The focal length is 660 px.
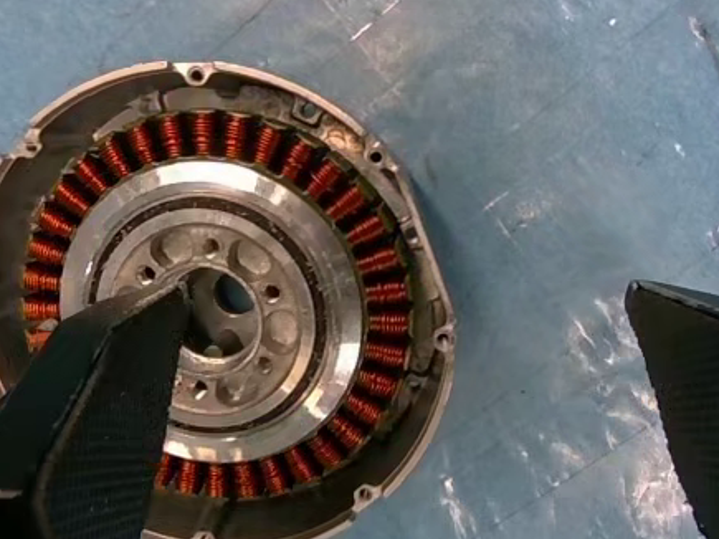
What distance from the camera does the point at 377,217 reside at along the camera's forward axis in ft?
0.384

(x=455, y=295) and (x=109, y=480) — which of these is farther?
(x=455, y=295)

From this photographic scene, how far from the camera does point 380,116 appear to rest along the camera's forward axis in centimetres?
13.8

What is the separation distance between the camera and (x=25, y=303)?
0.126 meters

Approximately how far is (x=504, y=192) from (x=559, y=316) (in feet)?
0.097

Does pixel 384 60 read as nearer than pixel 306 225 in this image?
No

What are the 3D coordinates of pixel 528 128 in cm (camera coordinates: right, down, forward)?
(3.5, -2.9, 13.5)

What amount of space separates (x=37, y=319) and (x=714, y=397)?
0.117 meters

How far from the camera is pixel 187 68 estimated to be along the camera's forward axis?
0.362 feet

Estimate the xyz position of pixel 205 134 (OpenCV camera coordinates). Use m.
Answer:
(-0.028, -0.024, 0.117)

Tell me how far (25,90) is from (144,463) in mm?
103

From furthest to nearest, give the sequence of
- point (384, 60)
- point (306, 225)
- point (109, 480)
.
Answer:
point (384, 60) → point (306, 225) → point (109, 480)

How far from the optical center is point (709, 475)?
3.24 inches

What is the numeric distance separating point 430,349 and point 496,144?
0.047 metres

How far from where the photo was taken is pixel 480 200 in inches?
5.48

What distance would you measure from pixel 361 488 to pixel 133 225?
0.211ft

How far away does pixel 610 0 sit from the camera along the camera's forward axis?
0.129 m

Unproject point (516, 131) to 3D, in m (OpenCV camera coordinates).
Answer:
(0.033, -0.029, 0.136)

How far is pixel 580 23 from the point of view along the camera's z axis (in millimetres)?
130

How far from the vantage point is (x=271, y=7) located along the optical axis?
135mm

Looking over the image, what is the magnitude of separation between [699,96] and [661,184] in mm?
19

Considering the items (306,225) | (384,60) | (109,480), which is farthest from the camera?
(384,60)

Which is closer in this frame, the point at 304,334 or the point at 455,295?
the point at 304,334
